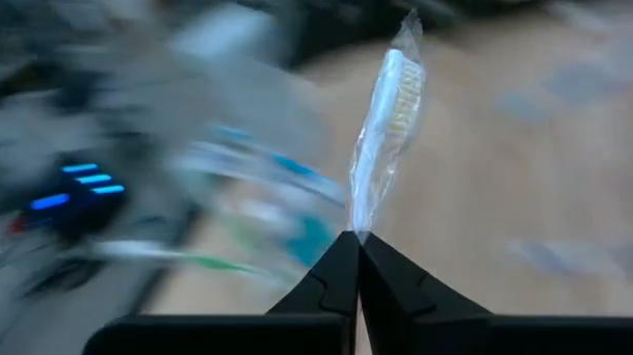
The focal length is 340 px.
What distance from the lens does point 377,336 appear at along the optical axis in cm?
7.8

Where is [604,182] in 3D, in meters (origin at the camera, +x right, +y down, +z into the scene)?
(0.273, 0.004, 0.311)

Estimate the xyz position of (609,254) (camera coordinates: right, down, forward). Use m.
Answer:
(0.244, 0.064, 0.272)

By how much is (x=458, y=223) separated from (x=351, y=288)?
1.024ft

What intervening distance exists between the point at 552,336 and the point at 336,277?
44 millimetres

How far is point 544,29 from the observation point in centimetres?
47.6

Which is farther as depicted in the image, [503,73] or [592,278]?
[503,73]

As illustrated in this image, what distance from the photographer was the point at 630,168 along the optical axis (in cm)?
30.8

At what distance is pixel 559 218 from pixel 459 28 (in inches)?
15.09

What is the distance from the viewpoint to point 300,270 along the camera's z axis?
1.277ft

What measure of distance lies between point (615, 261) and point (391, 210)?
7.97 inches

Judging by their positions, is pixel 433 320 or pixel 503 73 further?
pixel 503 73

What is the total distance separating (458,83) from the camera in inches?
18.83

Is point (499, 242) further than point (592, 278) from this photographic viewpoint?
Yes

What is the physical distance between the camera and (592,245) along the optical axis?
0.28m

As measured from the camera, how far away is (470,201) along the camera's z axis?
356mm

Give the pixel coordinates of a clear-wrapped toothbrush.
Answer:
(388, 108)

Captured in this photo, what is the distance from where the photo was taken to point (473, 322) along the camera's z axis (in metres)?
0.04
